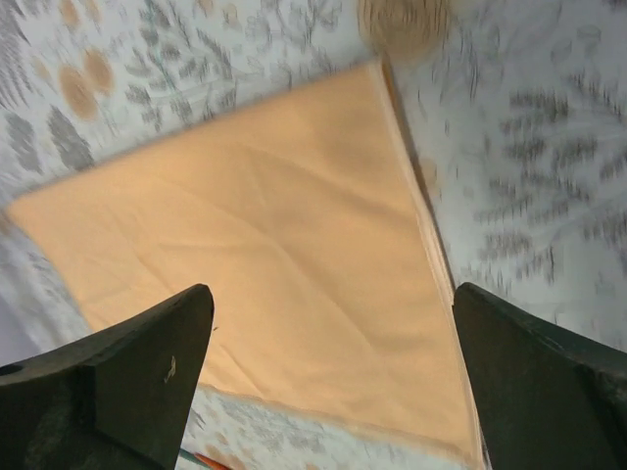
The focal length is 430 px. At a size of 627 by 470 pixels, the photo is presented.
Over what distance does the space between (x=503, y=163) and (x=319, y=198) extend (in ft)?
0.315

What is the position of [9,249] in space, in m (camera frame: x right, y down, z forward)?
(-0.421, 0.020, 0.604)

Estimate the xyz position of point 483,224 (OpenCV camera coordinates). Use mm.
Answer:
(75, -4, 182)

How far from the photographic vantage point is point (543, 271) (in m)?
0.176

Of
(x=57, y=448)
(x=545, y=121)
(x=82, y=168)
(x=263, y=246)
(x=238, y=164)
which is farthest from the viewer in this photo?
(x=82, y=168)

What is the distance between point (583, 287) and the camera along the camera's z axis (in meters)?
0.168

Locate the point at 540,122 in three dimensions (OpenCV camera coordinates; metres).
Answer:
(0.084, -0.041, 0.151)

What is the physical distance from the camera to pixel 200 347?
0.137m

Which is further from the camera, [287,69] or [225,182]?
[225,182]

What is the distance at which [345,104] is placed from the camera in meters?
0.194

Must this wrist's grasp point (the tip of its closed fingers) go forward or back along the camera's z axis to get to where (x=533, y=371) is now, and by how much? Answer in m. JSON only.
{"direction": "back", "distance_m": 0.062}

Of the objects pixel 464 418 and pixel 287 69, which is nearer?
pixel 287 69

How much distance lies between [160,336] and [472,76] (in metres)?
0.140

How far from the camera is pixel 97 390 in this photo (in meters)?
0.080

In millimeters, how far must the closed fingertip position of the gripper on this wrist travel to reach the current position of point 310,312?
134

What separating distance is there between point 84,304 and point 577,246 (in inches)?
20.99

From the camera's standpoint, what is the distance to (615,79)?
0.435 ft

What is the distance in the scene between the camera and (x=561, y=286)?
17.4 cm

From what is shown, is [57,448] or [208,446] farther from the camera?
[208,446]

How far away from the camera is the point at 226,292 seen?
0.325 metres

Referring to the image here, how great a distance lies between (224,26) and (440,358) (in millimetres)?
209

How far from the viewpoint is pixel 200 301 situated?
5.39 inches

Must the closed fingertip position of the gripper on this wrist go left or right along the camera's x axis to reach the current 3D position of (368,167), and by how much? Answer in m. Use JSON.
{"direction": "right", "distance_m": 0.019}

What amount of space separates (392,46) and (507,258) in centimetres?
10.3

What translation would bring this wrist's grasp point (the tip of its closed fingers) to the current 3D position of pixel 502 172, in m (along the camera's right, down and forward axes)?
(0.069, -0.045, 0.018)

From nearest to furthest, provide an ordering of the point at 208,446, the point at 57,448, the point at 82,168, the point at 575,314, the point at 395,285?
the point at 57,448, the point at 575,314, the point at 395,285, the point at 82,168, the point at 208,446

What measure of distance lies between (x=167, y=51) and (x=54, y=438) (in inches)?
9.03
